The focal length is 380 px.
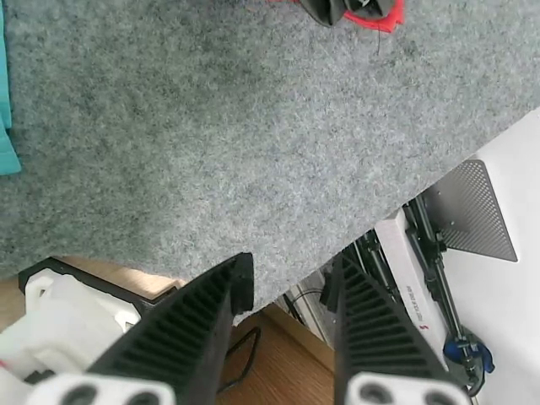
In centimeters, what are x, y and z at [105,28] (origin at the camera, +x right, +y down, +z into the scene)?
(-8.5, -8.6, 18.8)

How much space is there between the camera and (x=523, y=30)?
317 millimetres

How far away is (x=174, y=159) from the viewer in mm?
210

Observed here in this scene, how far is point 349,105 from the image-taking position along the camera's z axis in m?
0.26

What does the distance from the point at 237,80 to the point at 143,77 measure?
0.05 metres

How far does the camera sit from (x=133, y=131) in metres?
0.20

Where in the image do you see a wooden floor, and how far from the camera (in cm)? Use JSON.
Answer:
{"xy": [279, 346], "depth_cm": 35.1}

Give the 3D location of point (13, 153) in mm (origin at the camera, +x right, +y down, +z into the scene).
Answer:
(-120, -22, 172)

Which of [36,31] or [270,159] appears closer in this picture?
[36,31]

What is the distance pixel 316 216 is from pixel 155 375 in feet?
0.61

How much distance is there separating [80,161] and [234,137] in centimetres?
8.2

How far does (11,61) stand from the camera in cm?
17.4

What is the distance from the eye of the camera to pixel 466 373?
3.235 ft

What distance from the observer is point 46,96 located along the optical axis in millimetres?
181

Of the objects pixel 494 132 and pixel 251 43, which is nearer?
pixel 251 43

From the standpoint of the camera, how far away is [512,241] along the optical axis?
0.82 m

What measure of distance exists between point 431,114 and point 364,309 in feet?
0.74
